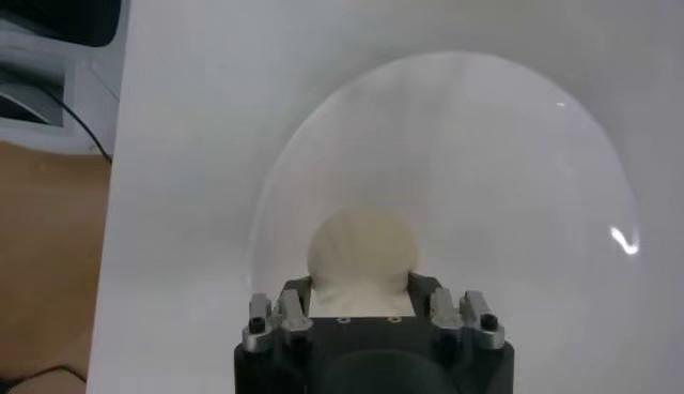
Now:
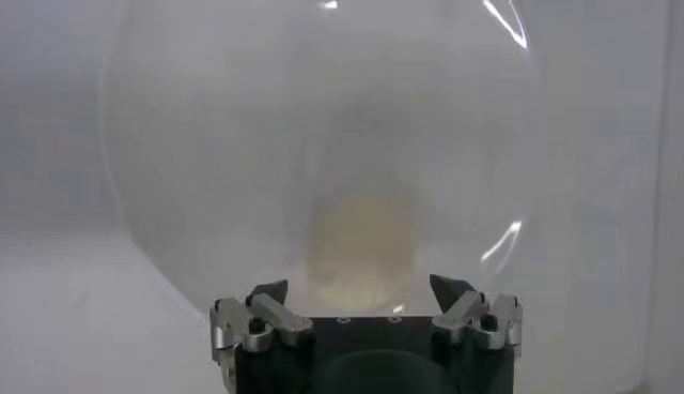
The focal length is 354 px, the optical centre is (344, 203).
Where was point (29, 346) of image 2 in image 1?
out of view
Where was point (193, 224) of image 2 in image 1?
hidden
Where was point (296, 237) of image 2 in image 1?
hidden
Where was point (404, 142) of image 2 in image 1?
[498, 274]
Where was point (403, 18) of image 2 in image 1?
[511, 164]
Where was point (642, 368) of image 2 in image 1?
out of view
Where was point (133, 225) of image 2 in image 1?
hidden
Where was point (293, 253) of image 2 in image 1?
hidden
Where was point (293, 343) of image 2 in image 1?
on the gripper
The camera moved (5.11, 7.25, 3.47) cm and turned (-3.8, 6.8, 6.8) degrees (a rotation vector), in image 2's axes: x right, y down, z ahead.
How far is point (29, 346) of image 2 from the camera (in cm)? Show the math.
In image 1: out of view, so can't triangulate
Depth by eye ≈ 21.8 cm
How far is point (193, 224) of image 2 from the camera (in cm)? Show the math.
In image 1: hidden, so can't triangulate
Depth by eye ≈ 22.9 cm
